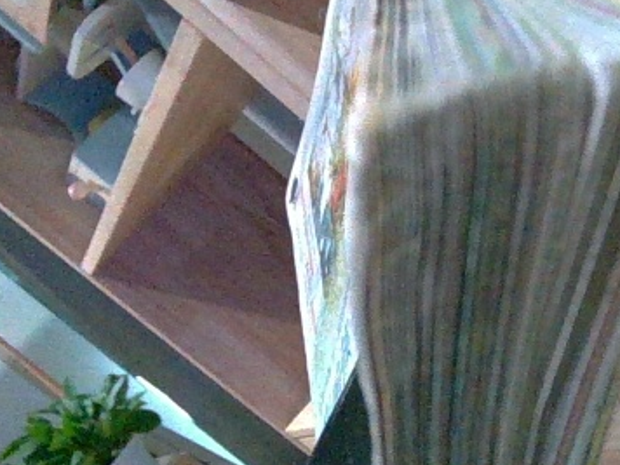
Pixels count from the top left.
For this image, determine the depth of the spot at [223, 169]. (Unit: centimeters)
105.2
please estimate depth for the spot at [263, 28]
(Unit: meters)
0.375
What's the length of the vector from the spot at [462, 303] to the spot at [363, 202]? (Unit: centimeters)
1.3
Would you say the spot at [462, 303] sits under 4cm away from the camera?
No
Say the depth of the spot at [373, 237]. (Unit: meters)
0.060
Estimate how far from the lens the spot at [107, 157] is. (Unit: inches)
34.2
